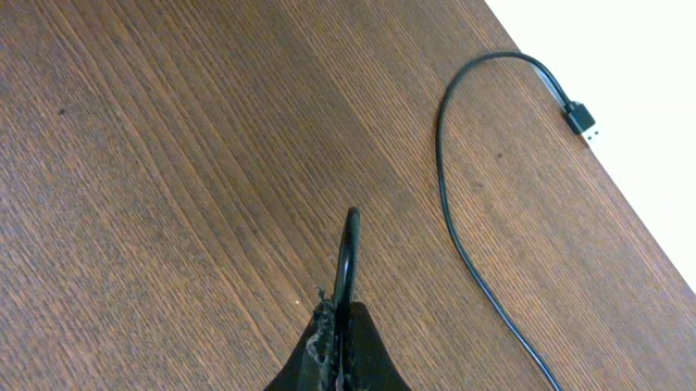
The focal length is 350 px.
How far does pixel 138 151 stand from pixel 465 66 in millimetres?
198

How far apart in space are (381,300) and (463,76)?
15.4 cm

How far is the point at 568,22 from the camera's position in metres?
0.23

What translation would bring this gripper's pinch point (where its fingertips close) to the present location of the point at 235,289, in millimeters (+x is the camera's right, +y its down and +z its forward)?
(-48, 7, 57)

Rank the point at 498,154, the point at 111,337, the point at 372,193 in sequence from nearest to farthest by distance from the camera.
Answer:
1. the point at 111,337
2. the point at 372,193
3. the point at 498,154

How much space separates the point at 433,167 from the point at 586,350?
0.14 m

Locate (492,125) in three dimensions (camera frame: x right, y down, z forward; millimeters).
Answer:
(93, -46, 228)

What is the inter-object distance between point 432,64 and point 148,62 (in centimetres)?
16.1

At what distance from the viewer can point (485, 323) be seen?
190 mm

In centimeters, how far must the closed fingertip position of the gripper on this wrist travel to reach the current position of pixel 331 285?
7.2

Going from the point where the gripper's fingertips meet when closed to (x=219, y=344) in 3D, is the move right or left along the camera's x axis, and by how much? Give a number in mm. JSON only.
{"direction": "left", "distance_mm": 52}

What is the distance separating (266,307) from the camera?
15.5 centimetres

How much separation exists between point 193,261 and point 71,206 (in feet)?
0.17

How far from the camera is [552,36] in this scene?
0.24 m

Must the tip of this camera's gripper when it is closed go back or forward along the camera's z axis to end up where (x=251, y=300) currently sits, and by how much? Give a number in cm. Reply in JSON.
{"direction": "forward", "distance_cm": 5.8}

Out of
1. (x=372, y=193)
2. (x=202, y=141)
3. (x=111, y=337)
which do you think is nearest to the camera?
(x=111, y=337)

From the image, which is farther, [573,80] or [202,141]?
[573,80]

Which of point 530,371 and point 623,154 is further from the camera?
point 623,154

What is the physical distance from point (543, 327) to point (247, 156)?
18.9 centimetres

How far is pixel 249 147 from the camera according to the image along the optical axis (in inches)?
6.71

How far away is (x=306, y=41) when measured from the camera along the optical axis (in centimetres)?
19.7

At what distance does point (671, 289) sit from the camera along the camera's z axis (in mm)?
247

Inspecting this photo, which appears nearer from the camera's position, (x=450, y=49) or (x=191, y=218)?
(x=191, y=218)

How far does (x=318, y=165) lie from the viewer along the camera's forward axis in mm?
180

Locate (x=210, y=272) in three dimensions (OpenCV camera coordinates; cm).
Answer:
(-5.9, 3.3, 15.1)

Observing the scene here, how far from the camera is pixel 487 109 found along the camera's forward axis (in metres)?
0.23

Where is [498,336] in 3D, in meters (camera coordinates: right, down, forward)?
(0.081, 0.076, 0.190)
